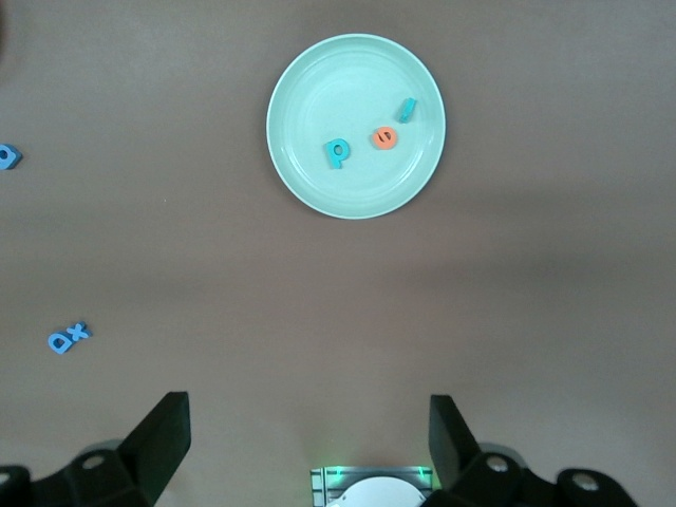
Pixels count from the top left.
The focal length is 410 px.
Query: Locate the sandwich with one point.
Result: Sandwich not found.
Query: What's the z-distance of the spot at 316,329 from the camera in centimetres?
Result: 56.9
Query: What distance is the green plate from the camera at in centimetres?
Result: 45.9
